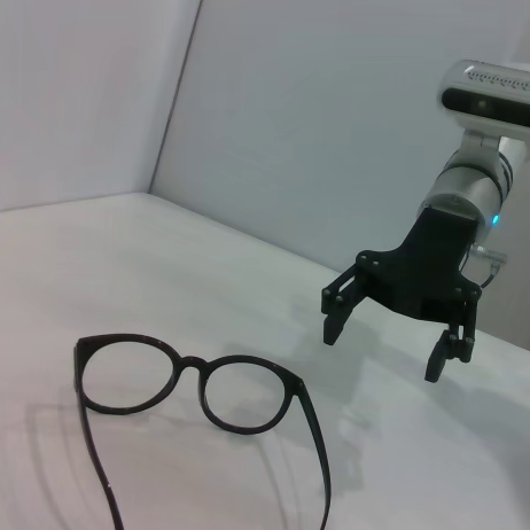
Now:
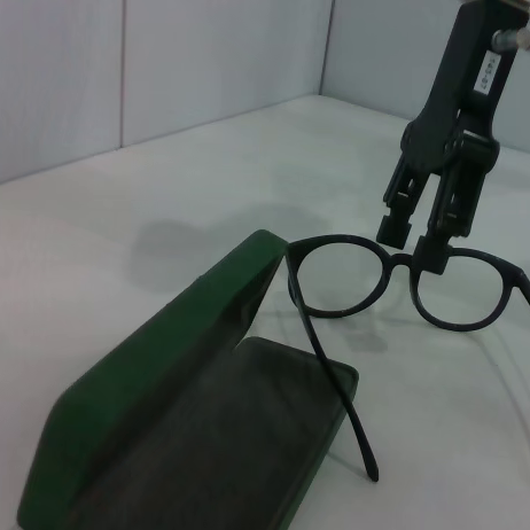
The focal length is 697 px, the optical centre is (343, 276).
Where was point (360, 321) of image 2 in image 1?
[145, 419]
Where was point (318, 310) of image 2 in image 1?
[101, 405]
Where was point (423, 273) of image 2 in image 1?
[218, 377]
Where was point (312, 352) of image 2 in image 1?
[88, 448]
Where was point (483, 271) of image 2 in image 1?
[275, 378]
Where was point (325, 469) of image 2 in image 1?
out of view
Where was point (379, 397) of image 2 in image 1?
[148, 495]
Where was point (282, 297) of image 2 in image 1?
[67, 390]
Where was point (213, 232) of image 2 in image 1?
[6, 319]
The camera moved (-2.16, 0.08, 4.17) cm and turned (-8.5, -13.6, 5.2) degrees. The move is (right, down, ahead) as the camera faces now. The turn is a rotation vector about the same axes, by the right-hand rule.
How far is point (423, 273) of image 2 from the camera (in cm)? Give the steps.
In image 1: (218, 377)
Lens distortion: small
With the camera's turn undone = (218, 377) rotated by (8.5, 13.6, -5.2) degrees = (390, 275)
Shift in x = 390 - 423 = -33 px
Pixels from centre = 390 - 343 = 47 px
Depth = (focal length × move right - pixels from centre × move ahead) / shift = (697 × (-2.16) - 47 × 4.17) / (-33) = (-1505.52 - 195.99) / (-33) = -1701.51 / (-33) = 51.6 cm
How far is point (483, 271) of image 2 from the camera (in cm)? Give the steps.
In image 1: (275, 378)
Lens distortion: small
With the camera's turn undone = (275, 378) rotated by (8.5, 13.6, -5.2) degrees = (446, 272)
Shift in x = 446 - 483 = -37 px
Pixels from centre = 446 - 343 = 103 px
Depth = (focal length × move right - pixels from centre × move ahead) / shift = (697 × (-2.16) - 103 × 4.17) / (-37) = (-1505.52 - 429.51) / (-37) = -1935.03 / (-37) = 52.3 cm
